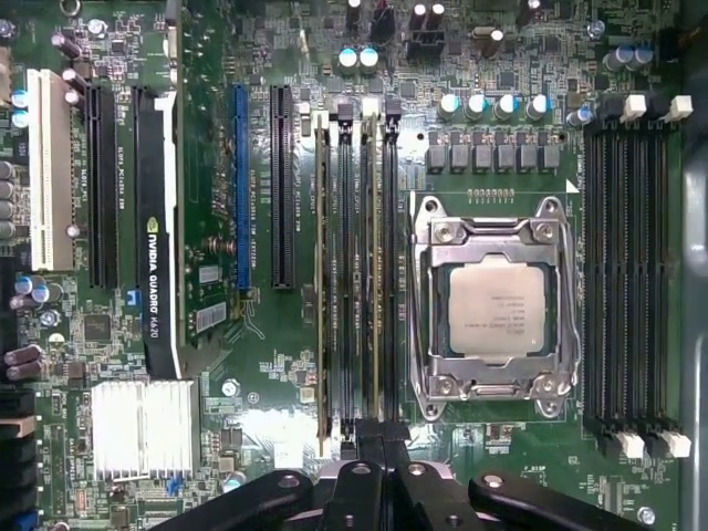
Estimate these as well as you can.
[request] open gripper how much for the metal chip lid? Reply in plain English.
[reply] Width-wise, the metal chip lid comes in at 0.044m.
[request] From the camera, how far is the black expansion card? Reply in plain English.
[reply] The range from the camera to the black expansion card is 0.131m.
[request] Please estimate how far the silver finned heatsink seen at [144, 427] lies from the motherboard seen at [264, 388]. Reply in plain English.
[reply] The vector from the silver finned heatsink to the motherboard has a length of 0.055m.
[request] Work out how far the slot bank is from the camera's viewpoint. Reply in plain English.
[reply] By my estimate, the slot bank is 0.200m from the camera.
